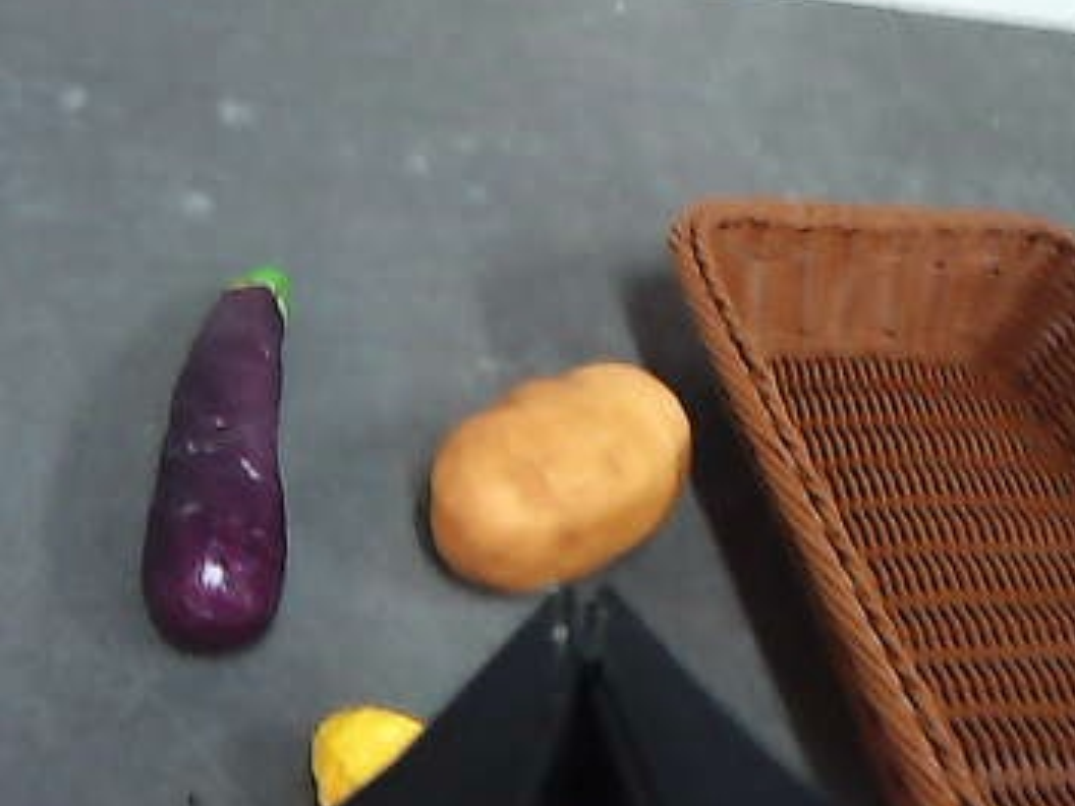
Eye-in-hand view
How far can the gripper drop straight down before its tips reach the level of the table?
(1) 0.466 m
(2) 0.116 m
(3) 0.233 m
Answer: (3) 0.233 m
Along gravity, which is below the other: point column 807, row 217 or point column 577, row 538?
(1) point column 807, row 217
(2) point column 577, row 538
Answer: (2) point column 577, row 538
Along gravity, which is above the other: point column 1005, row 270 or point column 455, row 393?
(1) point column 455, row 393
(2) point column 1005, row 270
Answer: (2) point column 1005, row 270
